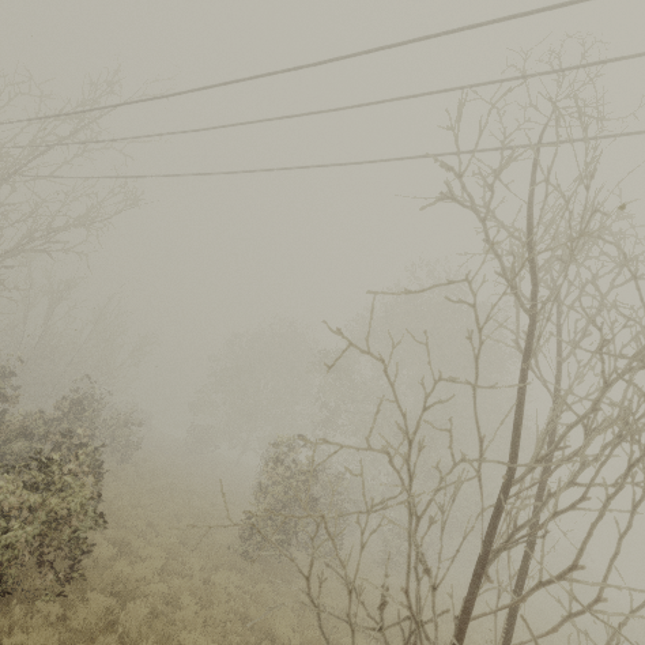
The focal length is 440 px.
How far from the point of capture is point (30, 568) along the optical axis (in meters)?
6.93

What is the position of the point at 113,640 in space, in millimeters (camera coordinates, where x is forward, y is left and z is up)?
(6614, 3439, -5243)

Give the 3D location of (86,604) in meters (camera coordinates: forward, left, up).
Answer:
(6.71, 3.95, -4.74)

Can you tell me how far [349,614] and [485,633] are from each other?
49.8 feet

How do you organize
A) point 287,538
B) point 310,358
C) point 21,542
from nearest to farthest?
point 21,542 < point 287,538 < point 310,358

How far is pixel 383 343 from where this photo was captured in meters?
30.9

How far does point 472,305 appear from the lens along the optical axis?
4457 mm

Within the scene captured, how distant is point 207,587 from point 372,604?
569cm

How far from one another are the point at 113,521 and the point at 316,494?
29.0ft

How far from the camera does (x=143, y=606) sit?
7.55 metres

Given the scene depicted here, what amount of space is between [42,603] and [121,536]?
4.28m

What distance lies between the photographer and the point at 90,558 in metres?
9.04

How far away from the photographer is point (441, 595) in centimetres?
1802

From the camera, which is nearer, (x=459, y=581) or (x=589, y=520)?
(x=459, y=581)

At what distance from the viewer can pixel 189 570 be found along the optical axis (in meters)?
10.8

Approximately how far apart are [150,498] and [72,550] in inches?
391

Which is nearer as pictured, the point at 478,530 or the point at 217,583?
the point at 217,583

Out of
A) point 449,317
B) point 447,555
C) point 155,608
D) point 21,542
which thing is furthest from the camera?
point 447,555

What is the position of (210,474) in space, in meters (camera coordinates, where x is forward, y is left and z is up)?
(29.08, 7.85, -10.61)

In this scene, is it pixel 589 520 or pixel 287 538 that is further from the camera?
pixel 589 520
